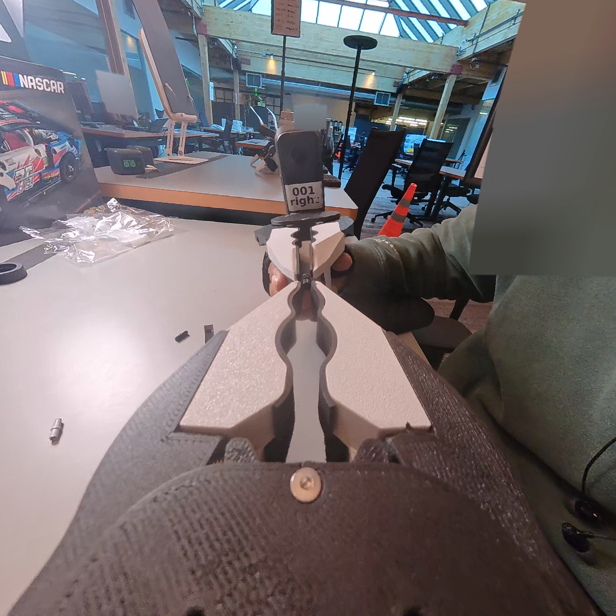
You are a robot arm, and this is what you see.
Question: How much is the distance from the point at column 164, row 436 to the plastic bag @ column 100, row 230?
Options: 34.0cm | 58.6cm
Answer: 58.6cm

Question: Tell me the distance from the viewpoint to the black tyre @ column 11, row 273.
Options: 25.0cm | 35.4cm
Answer: 35.4cm

Question: How far does the grey table @ column 100, row 350 lie from the point of view of this shot?
Options: 17.0cm | 27.5cm | 10.5cm | 44.4cm
Answer: 27.5cm

Question: Let me know the depth of the grey pin @ column 55, row 430.
Options: 19.9cm | 11.3cm
Answer: 19.9cm

Question: is the point at column 150, row 141 closer than 670cm to the camera
Options: Yes | No
Answer: Yes

Question: What's the depth to the plastic bag @ column 100, row 230?
Options: 104.1cm | 48.9cm
Answer: 48.9cm

Question: Figure out the depth difference between the point at column 18, row 71 and the closer point at column 164, row 436
Options: 33.8cm | 21.0cm
Answer: 33.8cm

Question: Checking: how far is the point at column 377, row 169 from my camera right now?
Options: 226.6cm | 107.3cm | 24.1cm | 50.8cm
Answer: 107.3cm

